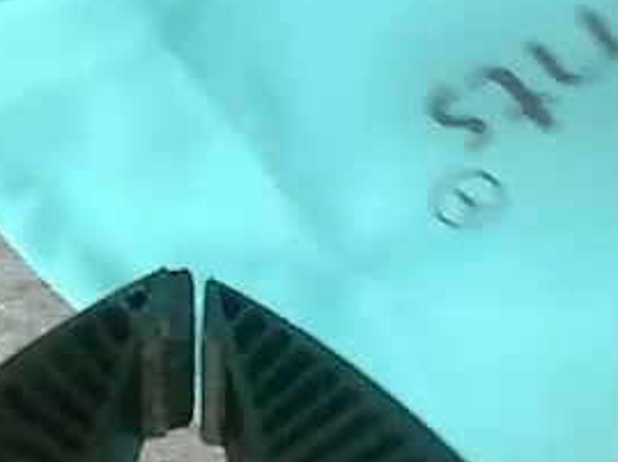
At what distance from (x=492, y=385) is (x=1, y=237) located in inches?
4.17

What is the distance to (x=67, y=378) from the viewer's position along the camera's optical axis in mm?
111

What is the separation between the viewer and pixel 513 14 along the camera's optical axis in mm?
170

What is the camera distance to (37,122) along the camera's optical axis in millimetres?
185

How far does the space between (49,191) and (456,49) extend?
0.270ft

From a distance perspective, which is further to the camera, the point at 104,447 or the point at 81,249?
the point at 81,249

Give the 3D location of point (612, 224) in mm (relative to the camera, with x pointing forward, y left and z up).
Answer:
(201, -58, 2)

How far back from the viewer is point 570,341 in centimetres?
21.9

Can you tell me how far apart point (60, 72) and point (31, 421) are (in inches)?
3.45

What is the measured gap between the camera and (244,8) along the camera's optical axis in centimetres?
16.7

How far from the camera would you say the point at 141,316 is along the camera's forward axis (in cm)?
12.2

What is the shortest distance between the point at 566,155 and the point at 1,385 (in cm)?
11.7

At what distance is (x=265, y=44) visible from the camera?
171mm

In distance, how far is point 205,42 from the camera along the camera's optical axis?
6.70 inches

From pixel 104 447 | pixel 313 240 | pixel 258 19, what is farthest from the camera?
pixel 313 240

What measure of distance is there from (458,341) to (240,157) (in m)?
0.06

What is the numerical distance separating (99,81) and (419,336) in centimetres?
8.2

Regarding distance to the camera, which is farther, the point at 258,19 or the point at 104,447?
the point at 258,19

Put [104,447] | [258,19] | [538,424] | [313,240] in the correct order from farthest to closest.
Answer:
[538,424]
[313,240]
[258,19]
[104,447]

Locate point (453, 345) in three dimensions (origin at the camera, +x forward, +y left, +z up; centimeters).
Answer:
(21.2, -2.9, -2.3)

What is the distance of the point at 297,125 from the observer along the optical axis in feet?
0.59

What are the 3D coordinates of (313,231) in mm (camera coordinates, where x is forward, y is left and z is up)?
(193, -1, 0)

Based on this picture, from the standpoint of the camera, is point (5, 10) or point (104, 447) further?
point (5, 10)
